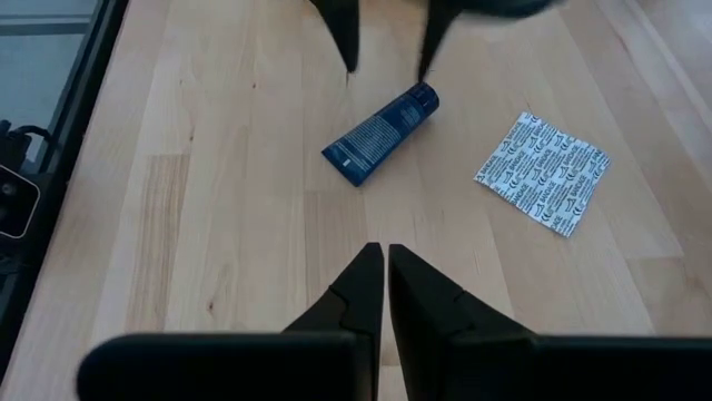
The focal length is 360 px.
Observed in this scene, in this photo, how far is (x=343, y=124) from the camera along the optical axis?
1.039 feet

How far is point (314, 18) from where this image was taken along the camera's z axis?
38.1 centimetres

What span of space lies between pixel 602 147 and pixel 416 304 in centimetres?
31.6

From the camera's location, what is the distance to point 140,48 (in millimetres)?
358

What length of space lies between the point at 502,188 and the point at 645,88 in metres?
0.195

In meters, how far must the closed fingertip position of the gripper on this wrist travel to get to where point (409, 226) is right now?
0.167

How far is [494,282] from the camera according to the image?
0.836 ft

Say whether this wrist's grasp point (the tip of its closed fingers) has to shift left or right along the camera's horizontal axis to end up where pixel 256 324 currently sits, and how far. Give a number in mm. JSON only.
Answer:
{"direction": "left", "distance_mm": 76}

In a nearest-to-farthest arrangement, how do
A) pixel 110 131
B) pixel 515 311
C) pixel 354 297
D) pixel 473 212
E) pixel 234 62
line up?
pixel 354 297
pixel 515 311
pixel 473 212
pixel 110 131
pixel 234 62

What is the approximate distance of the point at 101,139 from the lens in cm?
30.7

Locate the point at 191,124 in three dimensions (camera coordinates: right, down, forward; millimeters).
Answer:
(-143, -66, 315)

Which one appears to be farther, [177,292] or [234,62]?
[234,62]

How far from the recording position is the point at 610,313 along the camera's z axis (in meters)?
0.246

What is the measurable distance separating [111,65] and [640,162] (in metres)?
0.491

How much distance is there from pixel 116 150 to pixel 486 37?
0.367m

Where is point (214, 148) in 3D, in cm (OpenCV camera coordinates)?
(-11.8, -4.3, 30.3)

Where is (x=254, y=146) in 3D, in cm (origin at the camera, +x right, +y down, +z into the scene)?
(-8.5, -4.5, 30.5)

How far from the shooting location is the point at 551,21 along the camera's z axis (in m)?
0.385

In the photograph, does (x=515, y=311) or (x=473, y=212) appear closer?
(x=515, y=311)

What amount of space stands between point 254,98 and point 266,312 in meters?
0.192

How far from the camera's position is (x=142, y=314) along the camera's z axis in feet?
0.791

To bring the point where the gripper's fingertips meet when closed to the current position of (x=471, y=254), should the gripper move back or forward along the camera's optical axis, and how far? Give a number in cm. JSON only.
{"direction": "forward", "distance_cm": 15.5}

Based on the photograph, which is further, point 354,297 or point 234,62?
point 234,62

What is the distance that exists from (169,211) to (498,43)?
1.138ft

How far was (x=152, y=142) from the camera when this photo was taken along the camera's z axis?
1.003 ft

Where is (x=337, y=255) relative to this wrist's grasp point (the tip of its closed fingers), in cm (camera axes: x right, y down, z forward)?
(-2.3, 2.2, 15.3)

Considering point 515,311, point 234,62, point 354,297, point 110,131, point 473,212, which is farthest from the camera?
point 234,62
